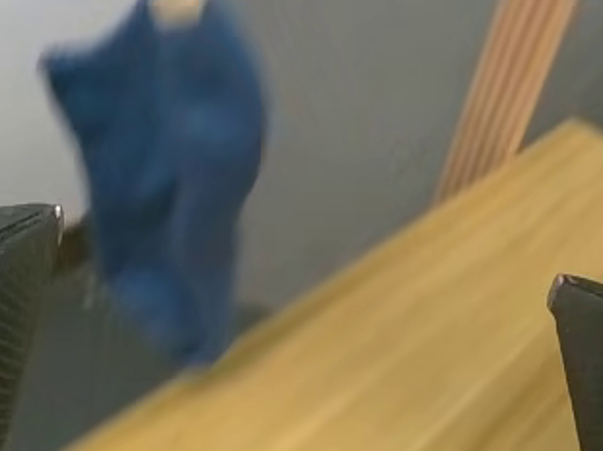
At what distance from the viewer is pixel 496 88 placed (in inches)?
23.92

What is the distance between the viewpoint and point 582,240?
55.5cm

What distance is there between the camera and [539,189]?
602 millimetres

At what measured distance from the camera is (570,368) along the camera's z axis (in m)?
0.11

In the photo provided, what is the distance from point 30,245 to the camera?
0.09 metres
